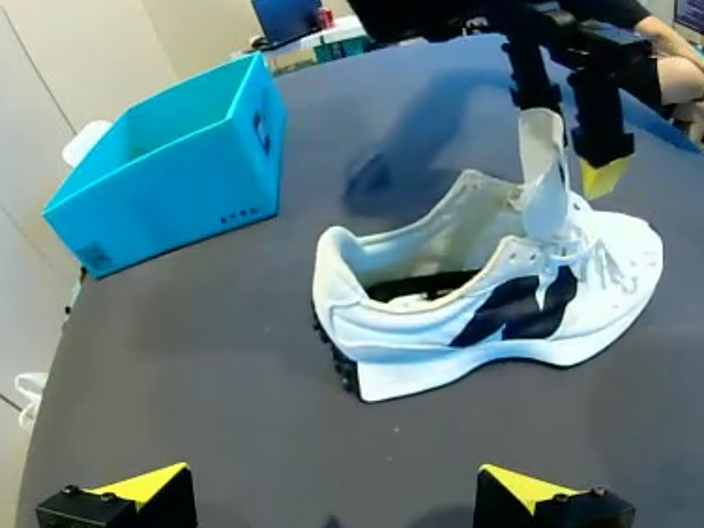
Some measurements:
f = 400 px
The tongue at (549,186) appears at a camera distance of 7.9 in.
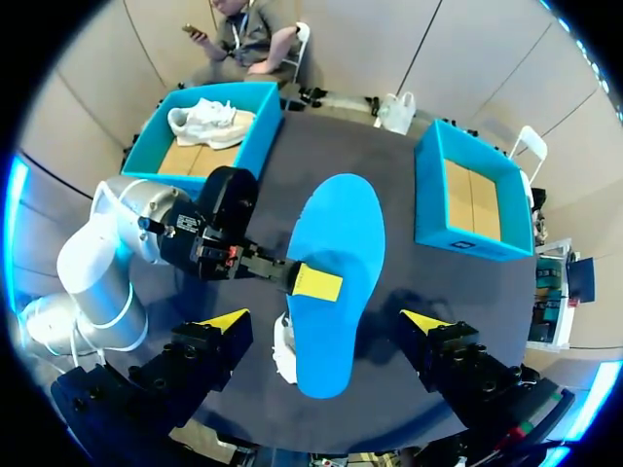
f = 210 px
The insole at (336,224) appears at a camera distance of 7.4 in.
